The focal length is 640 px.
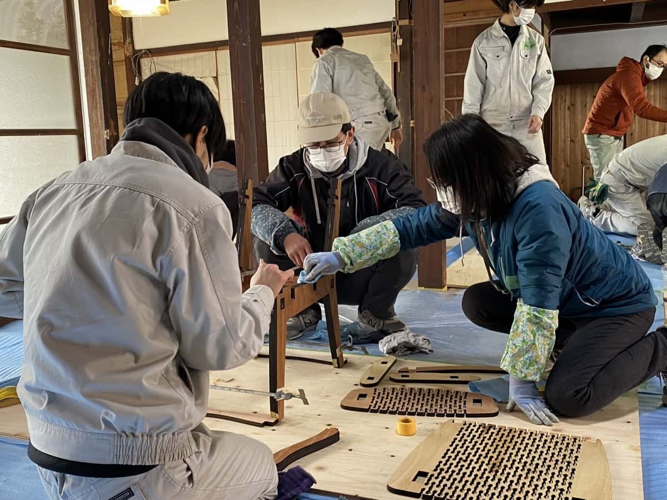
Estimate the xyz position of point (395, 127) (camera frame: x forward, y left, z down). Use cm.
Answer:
(463, -45, -88)

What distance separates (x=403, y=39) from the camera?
5.45 meters

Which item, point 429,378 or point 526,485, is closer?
point 526,485

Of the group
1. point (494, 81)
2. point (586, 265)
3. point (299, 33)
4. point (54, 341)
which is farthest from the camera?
point (299, 33)

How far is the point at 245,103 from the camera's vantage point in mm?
4004

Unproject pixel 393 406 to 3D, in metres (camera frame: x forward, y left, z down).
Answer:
(2.10, -0.20, 0.51)

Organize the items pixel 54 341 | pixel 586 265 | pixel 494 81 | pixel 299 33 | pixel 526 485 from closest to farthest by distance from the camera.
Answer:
1. pixel 54 341
2. pixel 526 485
3. pixel 586 265
4. pixel 494 81
5. pixel 299 33

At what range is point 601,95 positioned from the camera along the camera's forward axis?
18.2ft

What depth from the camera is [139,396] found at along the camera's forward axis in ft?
3.58

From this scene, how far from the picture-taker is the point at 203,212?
3.71 feet

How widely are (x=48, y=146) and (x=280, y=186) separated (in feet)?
6.50

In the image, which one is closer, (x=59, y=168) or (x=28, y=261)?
(x=28, y=261)

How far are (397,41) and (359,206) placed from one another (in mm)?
3088

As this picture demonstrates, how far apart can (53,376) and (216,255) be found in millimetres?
333

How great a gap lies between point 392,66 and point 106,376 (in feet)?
18.5

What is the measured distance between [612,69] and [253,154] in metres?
5.27

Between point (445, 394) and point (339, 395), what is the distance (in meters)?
0.37

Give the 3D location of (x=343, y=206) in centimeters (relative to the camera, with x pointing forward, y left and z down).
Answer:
(281, -4, -19)

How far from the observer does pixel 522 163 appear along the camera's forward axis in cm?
202

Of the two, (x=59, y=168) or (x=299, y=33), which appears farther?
(x=299, y=33)

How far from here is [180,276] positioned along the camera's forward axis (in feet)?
3.59

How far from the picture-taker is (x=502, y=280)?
216cm

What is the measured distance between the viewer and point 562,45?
7715mm
